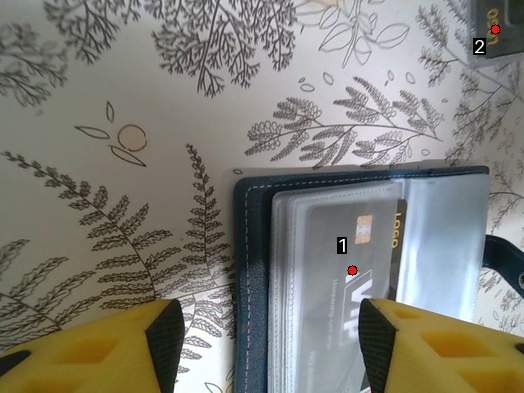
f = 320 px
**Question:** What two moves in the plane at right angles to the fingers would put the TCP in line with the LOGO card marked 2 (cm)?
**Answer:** 10.7 cm to the right and 7.8 cm up, then it's aligned.

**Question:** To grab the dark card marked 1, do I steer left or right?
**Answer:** Right, no doubt.

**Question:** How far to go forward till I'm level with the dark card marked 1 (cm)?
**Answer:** Approx. 2.9 cm.

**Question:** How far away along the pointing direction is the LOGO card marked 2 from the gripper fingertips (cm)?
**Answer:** Roughly 10.0 cm.

